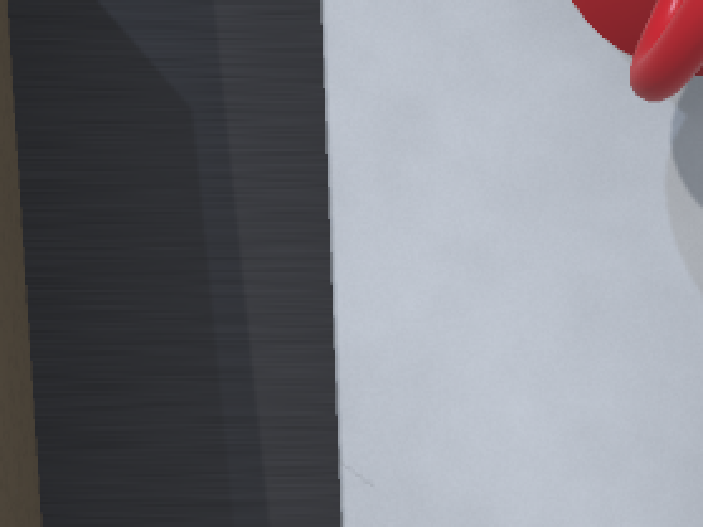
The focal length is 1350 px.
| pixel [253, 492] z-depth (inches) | 11 |
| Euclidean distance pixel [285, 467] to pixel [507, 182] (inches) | 3 |
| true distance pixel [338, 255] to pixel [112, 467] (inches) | 3 |
